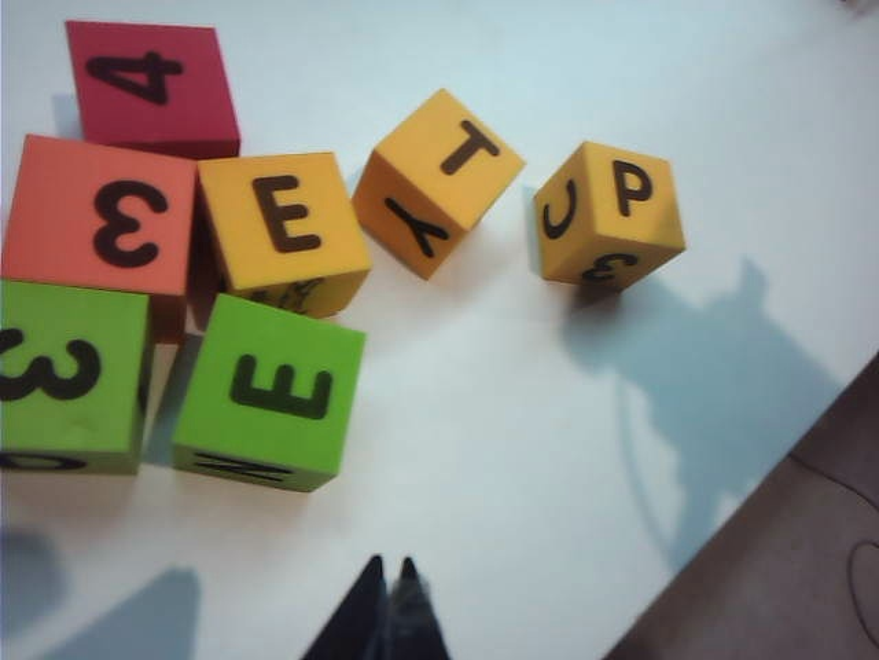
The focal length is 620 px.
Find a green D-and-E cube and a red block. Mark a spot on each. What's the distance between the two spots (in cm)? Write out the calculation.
Green D-and-E cube: pixel (269, 395), depth ≈ 20.0 cm
Red block: pixel (151, 81), depth ≈ 22.0 cm
Offset across the image ≈ 11.8 cm
Depth offset = 22.0 - 20.0 = 2.0 cm
Straight-line distance = sqrt(offset across the image^2 + depth offset^2) = sqrt(11.8^2 + 2.0^2) = 12.0 cm
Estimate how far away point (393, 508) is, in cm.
25.1
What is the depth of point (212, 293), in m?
0.25
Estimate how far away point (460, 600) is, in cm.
24.9
